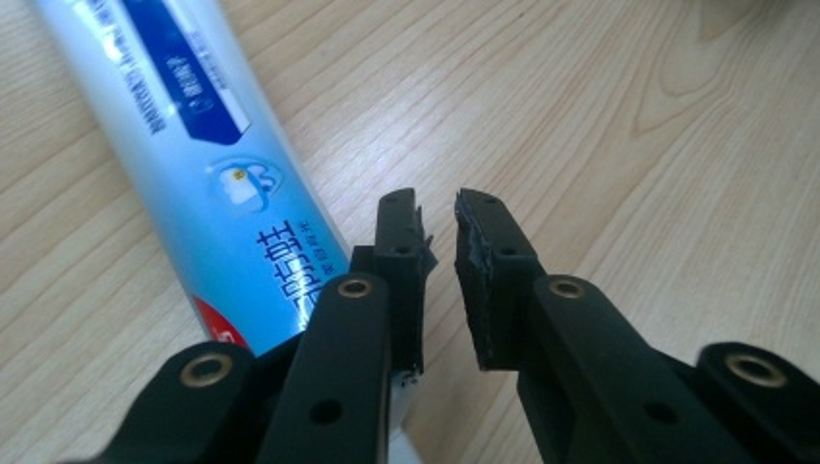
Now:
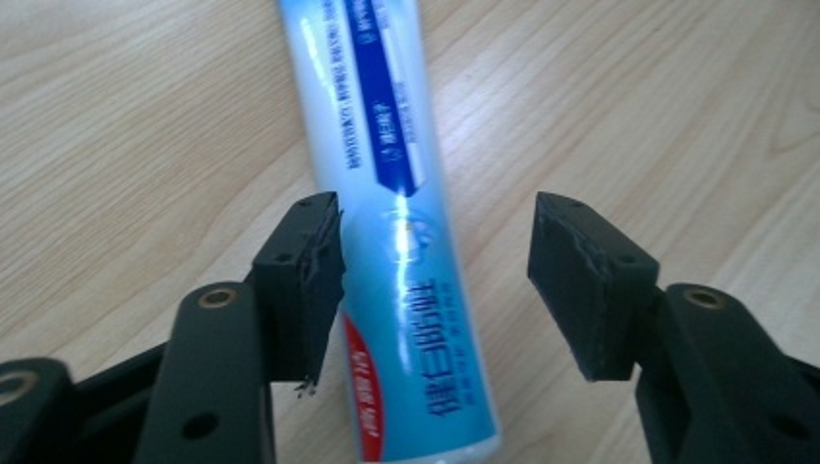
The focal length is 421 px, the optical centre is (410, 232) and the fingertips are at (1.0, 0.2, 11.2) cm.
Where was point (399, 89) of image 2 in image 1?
[193, 39]
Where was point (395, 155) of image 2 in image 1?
[206, 105]
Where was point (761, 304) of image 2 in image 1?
[632, 284]
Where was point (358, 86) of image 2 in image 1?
[141, 44]
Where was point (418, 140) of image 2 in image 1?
[231, 86]
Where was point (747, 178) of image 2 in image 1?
[613, 158]
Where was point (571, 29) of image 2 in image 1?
[435, 11]
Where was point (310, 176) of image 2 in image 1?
[112, 161]
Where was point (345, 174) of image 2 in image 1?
[150, 140]
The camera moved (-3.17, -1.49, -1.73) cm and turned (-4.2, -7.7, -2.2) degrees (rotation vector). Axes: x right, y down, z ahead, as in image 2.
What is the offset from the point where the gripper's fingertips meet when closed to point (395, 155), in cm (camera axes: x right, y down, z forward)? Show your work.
Match in image 1: (206, 105)
Lens distortion: small
Corrected for the turn = (206, 105) rotated by (4.2, 7.7, 2.2) degrees = (273, 72)
Parallax in x = 273 − 395 = -122 px
Pixels from centre = 273 − 410 = -137 px
Depth = (focal length × move right − pixels from centre × move ahead) / parallax = (421 × (-3.17) − (-137) × (-1.73)) / (-122) = (-1334.57 − 237.01) / (-122) = -1571.58 / (-122) = 12.9 cm
Right of the camera = (x − centre x) × depth / focal length = (395 − 410) × 12.9 / 421 = -0.5 cm
Down from the camera = (y − centre y) × depth / focal length = (155 − 232) × 12.9 / 421 = -2.4 cm
From the fingertips = (right, down, depth) − fingertips = (-0.5, -2.4, 12.9) − (1.0, 0.2, 11.2) = (-1.5, -2.6, 1.7) cm
Would closing now pinch that exact spot? no
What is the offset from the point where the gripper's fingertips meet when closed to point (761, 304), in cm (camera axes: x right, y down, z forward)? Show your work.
Match in image 1: (632, 284)
Lens distortion: small
Corrected for the turn = (632, 284) rotated by (4.2, 7.7, 2.2) degrees = (706, 266)
Parallax in x = 706 − 761 = -55 px
Pixels from centre = 706 − 410 = 296 px
Depth = (focal length × move right − pixels from centre × move ahead) / parallax = (421 × (-3.17) − 296 × (-1.73)) / (-55) = (-1334.57 − (-512.08)) / (-55) = -822.49 / (-55) = 15.0 cm
Right of the camera ≈ 12.7 cm
Down from the camera ≈ 2.6 cm
From the fingertips = (right, down, depth) − fingertips = (12.7, 2.6, 15.0) − (1.0, 0.2, 11.2) = (11.7, 2.4, 3.8) cm
Would closing now pinch that exact spot? no
